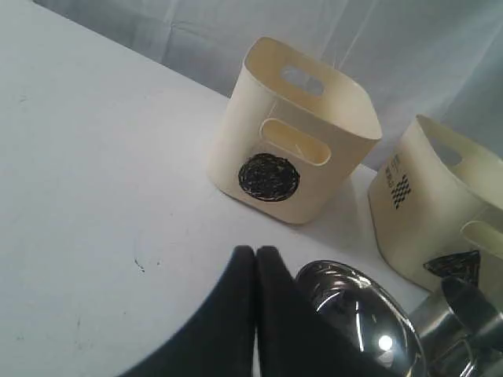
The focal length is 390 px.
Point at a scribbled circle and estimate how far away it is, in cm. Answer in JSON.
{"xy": [268, 177], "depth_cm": 43.6}
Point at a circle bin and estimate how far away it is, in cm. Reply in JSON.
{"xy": [320, 133], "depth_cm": 39.5}
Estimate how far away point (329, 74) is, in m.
0.603
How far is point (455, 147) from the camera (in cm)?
64.8
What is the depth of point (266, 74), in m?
0.606
